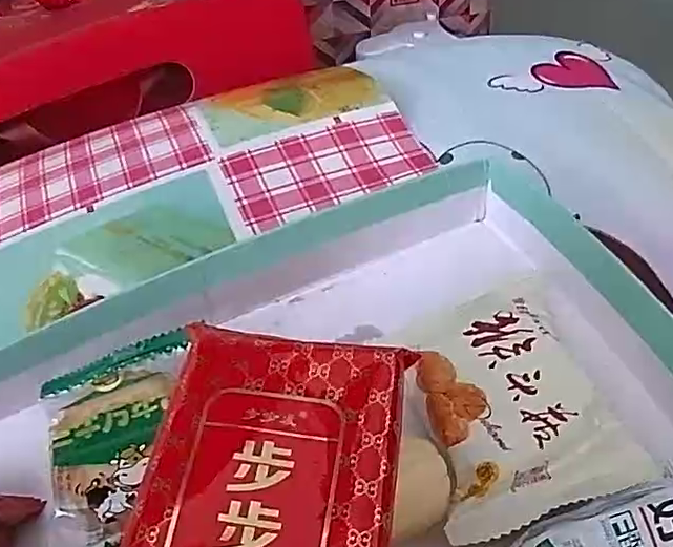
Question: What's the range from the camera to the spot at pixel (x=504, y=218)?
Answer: 0.244 m

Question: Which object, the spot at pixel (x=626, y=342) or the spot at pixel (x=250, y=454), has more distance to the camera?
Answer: the spot at pixel (x=626, y=342)

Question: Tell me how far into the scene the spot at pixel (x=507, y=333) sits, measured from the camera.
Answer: 0.195 m

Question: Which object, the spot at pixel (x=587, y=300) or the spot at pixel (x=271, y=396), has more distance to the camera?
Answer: the spot at pixel (x=587, y=300)

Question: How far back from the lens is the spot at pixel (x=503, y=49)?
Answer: 0.376 m

